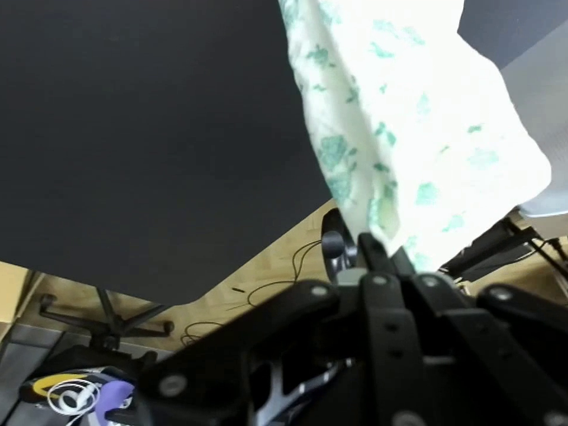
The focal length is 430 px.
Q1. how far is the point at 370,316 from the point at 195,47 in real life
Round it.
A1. 41 cm.

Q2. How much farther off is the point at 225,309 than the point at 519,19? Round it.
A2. 184 cm.

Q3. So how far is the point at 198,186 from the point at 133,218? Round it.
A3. 11 cm.

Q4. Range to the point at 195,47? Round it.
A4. 45 cm.

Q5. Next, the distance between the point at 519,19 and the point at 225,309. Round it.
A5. 206 cm.

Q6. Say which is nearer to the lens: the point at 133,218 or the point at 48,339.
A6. The point at 133,218.

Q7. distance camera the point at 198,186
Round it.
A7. 60 cm.

